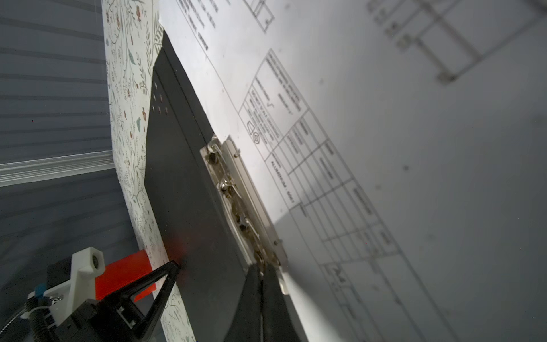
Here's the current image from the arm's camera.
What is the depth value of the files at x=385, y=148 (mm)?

About 57 millimeters.

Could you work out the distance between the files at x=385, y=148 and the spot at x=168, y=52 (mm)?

About 172 millimeters.

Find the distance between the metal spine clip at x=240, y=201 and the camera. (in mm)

About 114 millimeters.

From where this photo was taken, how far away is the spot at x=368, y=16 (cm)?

About 5.3 centimeters.

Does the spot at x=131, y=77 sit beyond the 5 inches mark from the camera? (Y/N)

Y.

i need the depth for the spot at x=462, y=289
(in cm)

About 5.1 centimeters.

